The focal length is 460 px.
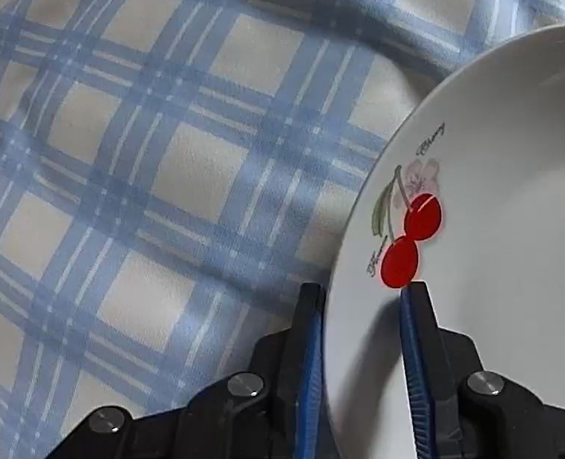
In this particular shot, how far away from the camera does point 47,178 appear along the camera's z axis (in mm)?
170

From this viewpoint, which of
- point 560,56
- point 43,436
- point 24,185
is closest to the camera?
point 560,56

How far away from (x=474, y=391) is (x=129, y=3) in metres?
0.19

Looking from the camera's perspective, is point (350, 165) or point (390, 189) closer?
point (390, 189)

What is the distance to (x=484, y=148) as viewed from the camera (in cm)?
12.3

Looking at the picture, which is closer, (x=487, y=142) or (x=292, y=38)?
(x=487, y=142)

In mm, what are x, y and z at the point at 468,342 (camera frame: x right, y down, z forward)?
(40, 26, 93)

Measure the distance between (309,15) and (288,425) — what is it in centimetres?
14.3

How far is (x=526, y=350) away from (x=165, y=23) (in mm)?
182

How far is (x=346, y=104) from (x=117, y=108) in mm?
89

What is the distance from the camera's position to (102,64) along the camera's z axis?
0.570 ft

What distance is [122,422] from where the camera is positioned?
74 millimetres

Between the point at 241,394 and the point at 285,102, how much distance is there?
10.9cm

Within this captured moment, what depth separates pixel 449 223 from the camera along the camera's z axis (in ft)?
0.42

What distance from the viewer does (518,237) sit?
0.13m

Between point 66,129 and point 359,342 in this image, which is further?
point 66,129

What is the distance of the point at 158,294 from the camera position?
0.16m

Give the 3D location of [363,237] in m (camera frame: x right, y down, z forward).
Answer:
(0.020, 0.002, 0.113)

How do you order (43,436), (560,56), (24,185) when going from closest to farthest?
(560,56), (43,436), (24,185)

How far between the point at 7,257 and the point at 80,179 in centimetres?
4.7

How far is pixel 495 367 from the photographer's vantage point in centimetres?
12.9

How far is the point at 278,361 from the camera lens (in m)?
0.09

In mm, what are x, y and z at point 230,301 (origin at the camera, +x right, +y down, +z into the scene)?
(-18, 24, 153)
